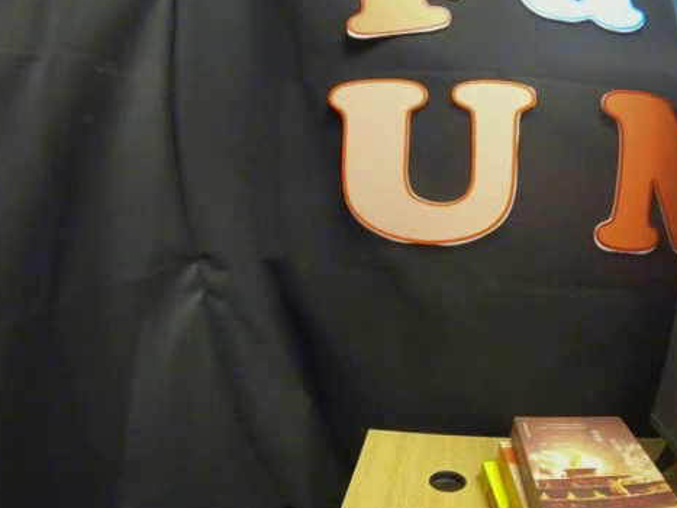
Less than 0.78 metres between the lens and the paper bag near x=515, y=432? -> No paper bag in view, so I can't say.
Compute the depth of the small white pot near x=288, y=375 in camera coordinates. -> I can't find the small white pot in this picture.
Quick one: depth of the spot at x=325, y=80? -> About 0.791 metres.
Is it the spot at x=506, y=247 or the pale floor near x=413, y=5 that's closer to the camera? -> This photo doesn't show any pale floor.
Point to any books. -> x=597, y=481
